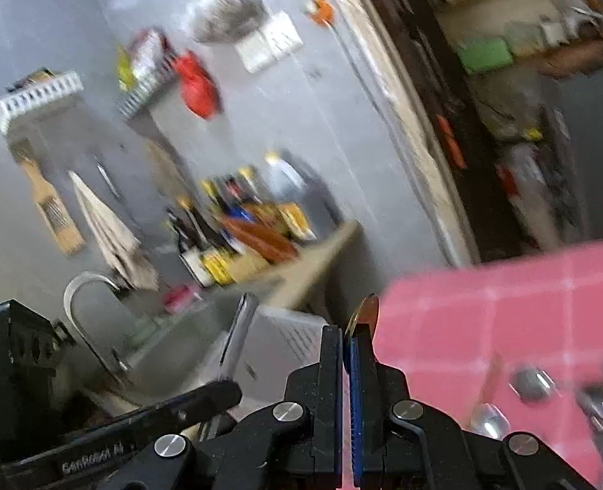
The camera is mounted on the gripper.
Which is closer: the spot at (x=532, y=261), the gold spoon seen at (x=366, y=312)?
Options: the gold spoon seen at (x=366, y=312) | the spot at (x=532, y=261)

the gold spoon seen at (x=366, y=312)

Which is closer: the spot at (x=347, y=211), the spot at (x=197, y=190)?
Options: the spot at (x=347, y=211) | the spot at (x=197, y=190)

the spot at (x=347, y=211)

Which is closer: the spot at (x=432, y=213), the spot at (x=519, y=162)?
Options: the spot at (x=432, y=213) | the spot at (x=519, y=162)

the spot at (x=432, y=213)

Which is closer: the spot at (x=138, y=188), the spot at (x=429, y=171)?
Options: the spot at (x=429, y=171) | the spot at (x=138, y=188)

the spot at (x=429, y=171)

